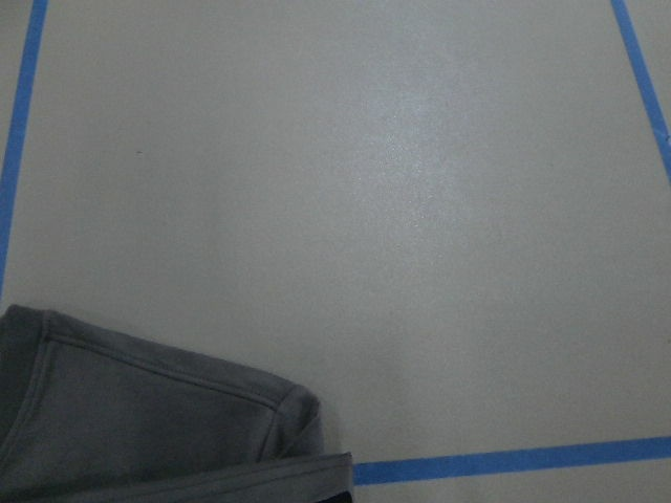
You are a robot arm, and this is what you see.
The depth at pixel (x=251, y=274) is 26.8 cm.
The depth at pixel (x=206, y=113) is 30.2 cm.
The depth at pixel (x=9, y=431) is 23.8 cm.
